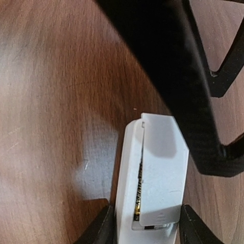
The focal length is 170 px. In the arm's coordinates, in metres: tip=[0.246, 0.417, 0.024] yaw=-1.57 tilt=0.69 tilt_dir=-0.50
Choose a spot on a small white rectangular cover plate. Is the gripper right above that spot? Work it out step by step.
Small white rectangular cover plate: at (164, 169)
Where the gripper would land: (146, 214)
Offset right in the image ≈ 0.006 m
Offset up in the image ≈ 0.028 m
Image right, in the arm's axes = (cos(yaw), sin(yaw)) = (cos(-1.57), sin(-1.57)) = (0.001, -1.000)
Image up, in the arm's axes = (-sin(yaw), cos(yaw)) = (1.000, 0.001)
Move = offset right · image right + offset up · image up = 0.006 · (0.001, -1.000) + 0.028 · (1.000, 0.001) = (0.028, -0.006) m
New position = tip + move = (0.246, 0.417) + (0.028, -0.006) = (0.274, 0.411) m
Distance to move = √(0.028² + (-0.006)²) = 0.029 m
Lined up (within 0.02 m)? 0.029 ≥ 0.02, so no
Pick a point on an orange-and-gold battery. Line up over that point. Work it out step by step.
Orange-and-gold battery: at (138, 191)
Where the gripper would land: (146, 214)
Offset right in the image ≈ -0.007 m
Offset up in the image ≈ 0.017 m
Image right, in the arm's axes = (cos(yaw), sin(yaw)) = (cos(-1.57), sin(-1.57)) = (0.001, -1.000)
Image up, in the arm's axes = (-sin(yaw), cos(yaw)) = (1.000, 0.001)
Move = offset right · image right + offset up · image up = -0.007 · (0.001, -1.000) + 0.017 · (1.000, 0.001) = (0.017, 0.007) m
New position = tip + move = (0.246, 0.417) + (0.017, 0.007) = (0.263, 0.424) m
Distance to move = √(0.017² + 0.007²) = 0.018 m
Lined up before moving (within 0.02 m)? 0.018 < 0.02, so yes
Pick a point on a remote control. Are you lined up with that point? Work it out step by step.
Remote control: at (126, 169)
Where the gripper would land: (146, 214)
Offset right in the image ≈ -0.013 m
Offset up in the image ≈ 0.029 m
Image right, in the arm's axes = (cos(yaw), sin(yaw)) = (cos(-1.57), sin(-1.57)) = (0.001, -1.000)
Image up, in the arm's axes = (-sin(yaw), cos(yaw)) = (1.000, 0.001)
Move = offset right · image right + offset up · image up = -0.013 · (0.001, -1.000) + 0.029 · (1.000, 0.001) = (0.029, 0.013) m
New position = tip + move = (0.246, 0.417) + (0.029, 0.013) = (0.275, 0.430) m
Distance to move = √(0.029² + 0.013²) = 0.032 m
Lined up (within 0.02 m)? 0.032 ≥ 0.02, so no
